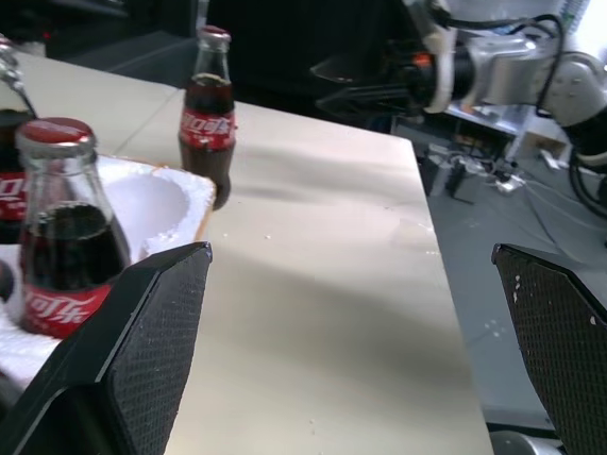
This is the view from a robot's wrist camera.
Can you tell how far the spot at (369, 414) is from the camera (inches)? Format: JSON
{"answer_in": 11.5}
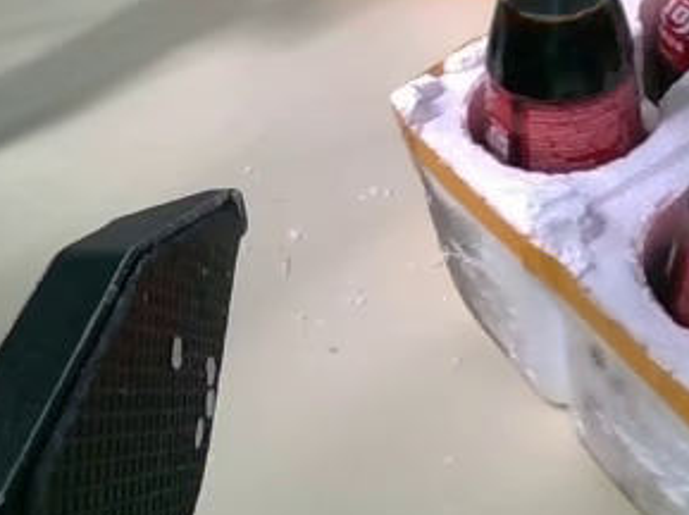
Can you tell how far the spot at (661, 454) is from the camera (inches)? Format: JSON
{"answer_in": 10.5}
